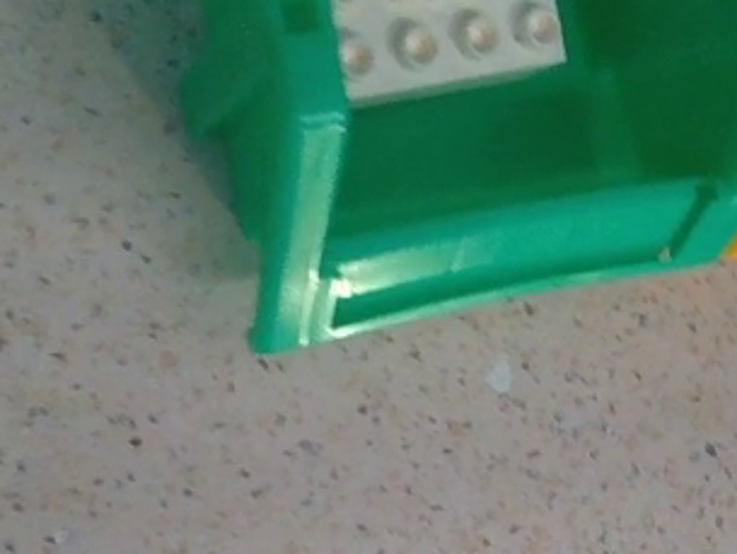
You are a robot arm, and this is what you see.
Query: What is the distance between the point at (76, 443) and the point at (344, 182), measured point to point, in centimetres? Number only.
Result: 9
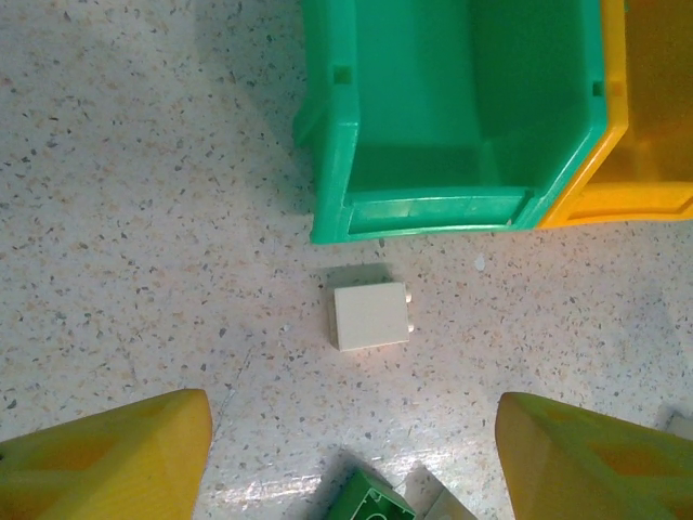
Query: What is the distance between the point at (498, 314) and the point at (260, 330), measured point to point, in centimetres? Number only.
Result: 14
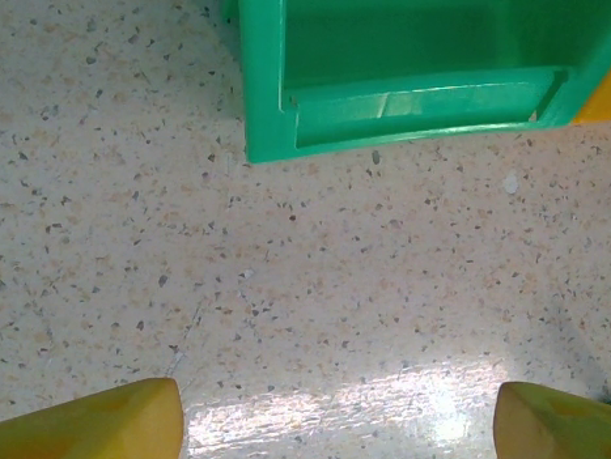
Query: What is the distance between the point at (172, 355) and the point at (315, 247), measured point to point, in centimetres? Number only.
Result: 7
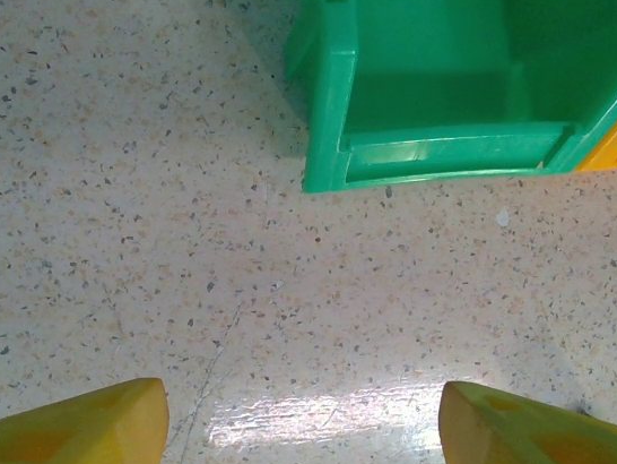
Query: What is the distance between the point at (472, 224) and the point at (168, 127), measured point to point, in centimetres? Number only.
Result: 15
